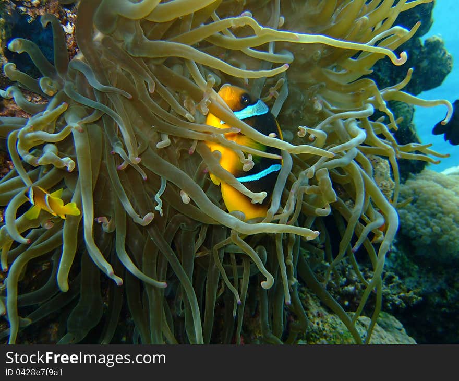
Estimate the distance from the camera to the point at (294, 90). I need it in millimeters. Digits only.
346
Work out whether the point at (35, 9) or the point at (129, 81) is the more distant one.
point at (35, 9)
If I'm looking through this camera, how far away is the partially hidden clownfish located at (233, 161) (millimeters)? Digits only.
284
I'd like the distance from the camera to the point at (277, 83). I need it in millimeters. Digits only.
323
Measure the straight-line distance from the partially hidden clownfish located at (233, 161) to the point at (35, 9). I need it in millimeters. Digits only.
200
